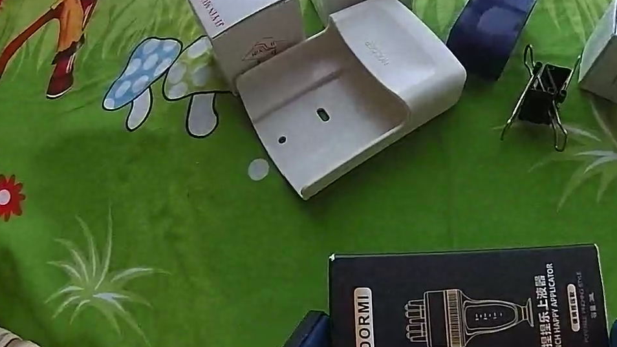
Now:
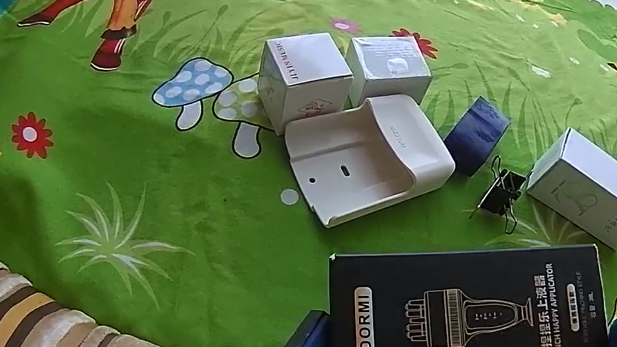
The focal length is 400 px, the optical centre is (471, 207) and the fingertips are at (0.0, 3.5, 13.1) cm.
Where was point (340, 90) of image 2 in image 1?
[290, 17]
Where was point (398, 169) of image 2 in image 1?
[385, 98]
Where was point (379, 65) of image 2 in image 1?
out of view
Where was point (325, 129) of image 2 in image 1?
[288, 69]
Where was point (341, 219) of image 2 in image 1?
[322, 183]
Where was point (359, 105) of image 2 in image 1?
[325, 26]
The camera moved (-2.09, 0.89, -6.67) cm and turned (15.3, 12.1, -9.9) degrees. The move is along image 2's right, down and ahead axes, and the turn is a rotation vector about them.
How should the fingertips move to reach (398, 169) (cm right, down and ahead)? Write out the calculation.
In image 1: (385, 98)
Lens distortion: small
Corrected for the turn = (385, 98) rotated by (-15.3, -12.1, 9.9) degrees = (309, 183)
Disparity in x = 309 - 398 = -89 px
Pixels from centre = 309 - 471 = -162 px
Depth = (focal length × move right - pixels from centre × move ahead) / disparity = (400 × (-2.09) - (-162) × (-6.67)) / (-89) = (-836 - 1080.54) / (-89) = -1916.54 / (-89) = 21.5 cm
Right of the camera = (x - centre x) × depth / focal length = (398 - 471) × 21.5 / 400 = -3.9 cm
Down from the camera = (y - centre y) × depth / focal length = (169 - 207) × 21.5 / 400 = -2.0 cm
Offset = (right, down, depth) - fingertips = (-3.9, -2.0, 21.5) - (0.0, 3.5, 13.1) = (-3.9, -5.5, 8.4) cm
If I closed now, would that point be between the fingertips? no
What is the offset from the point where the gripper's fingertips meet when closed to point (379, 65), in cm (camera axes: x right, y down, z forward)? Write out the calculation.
In image 1: out of view, so can't triangulate
Depth by eye ≈ 22.5 cm
Right of the camera ≈ -5.5 cm
Down from the camera ≈ -8.5 cm
Offset = (right, down, depth) - fingertips = (-5.5, -8.5, 22.5) - (0.0, 3.5, 13.1) = (-5.5, -12.0, 9.4) cm
If I closed now, would that point be between the fingertips? no
